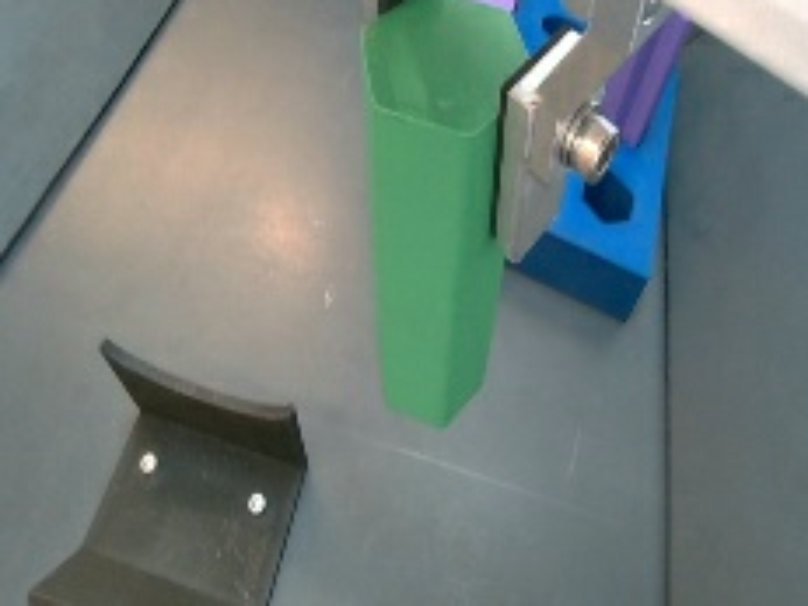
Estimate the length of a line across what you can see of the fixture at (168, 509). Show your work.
Real size ~ 11.8 cm
Edge pixels: (106, 491), (284, 543)
Size in the image = sqrt((284 - 106)**2 + (543 - 491)**2) = 185 px
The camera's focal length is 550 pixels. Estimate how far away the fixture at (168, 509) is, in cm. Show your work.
Distance from the camera = focal length * real size / size in the image = 550 * 11.8 / 185 = 35.1 cm
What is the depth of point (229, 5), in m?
0.568
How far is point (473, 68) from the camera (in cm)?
12.1
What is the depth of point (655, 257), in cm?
47.9
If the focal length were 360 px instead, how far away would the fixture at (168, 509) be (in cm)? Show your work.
Distance from the camera = focal length * real size / size in the image = 360 * 11.8 / 185 = 23.0 cm
